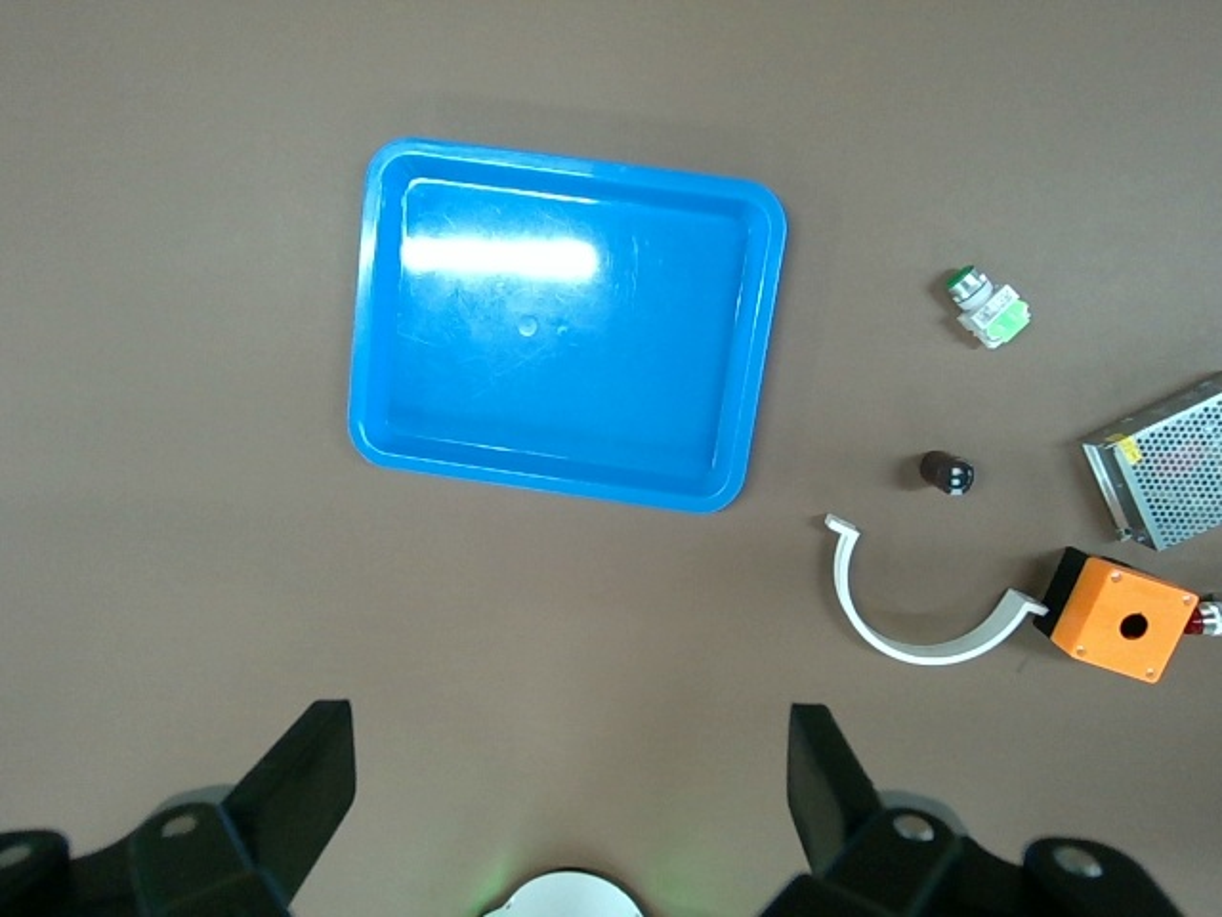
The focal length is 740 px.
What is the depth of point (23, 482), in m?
0.662
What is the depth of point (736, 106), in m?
0.574
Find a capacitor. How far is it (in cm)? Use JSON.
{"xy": [946, 472], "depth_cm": 57.8}
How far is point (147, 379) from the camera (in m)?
0.639
